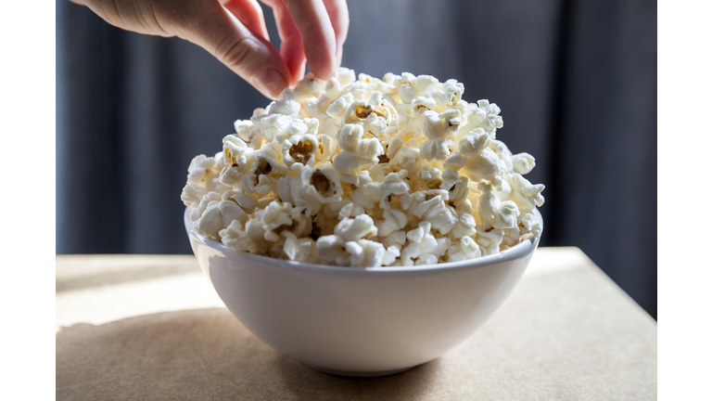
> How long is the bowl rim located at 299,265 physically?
It's about 16.9 centimetres long.
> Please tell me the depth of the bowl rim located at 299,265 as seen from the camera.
It's roughly 30.2 centimetres from the lens.
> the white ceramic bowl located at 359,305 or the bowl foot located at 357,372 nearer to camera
The white ceramic bowl, by the look of it.
